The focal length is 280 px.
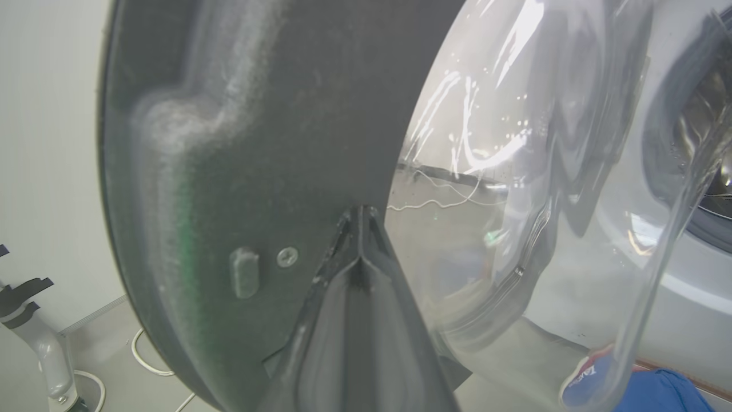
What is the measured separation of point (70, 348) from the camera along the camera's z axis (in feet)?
2.38

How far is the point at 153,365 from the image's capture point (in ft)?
2.22

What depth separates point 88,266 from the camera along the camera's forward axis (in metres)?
0.73

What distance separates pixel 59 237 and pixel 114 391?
40.1cm

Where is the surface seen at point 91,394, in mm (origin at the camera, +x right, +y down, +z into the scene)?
(-649, 470, 616)

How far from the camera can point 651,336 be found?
1.409 feet

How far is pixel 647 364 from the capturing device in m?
0.38

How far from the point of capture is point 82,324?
78.2cm

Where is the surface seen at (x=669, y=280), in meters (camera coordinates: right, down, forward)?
(0.448, 0.123, 0.386)

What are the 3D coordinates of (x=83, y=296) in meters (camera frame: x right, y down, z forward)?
(-0.790, 0.279, 0.747)

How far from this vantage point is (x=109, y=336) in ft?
2.51

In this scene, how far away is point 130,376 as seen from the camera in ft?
2.15

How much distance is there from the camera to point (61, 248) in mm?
666
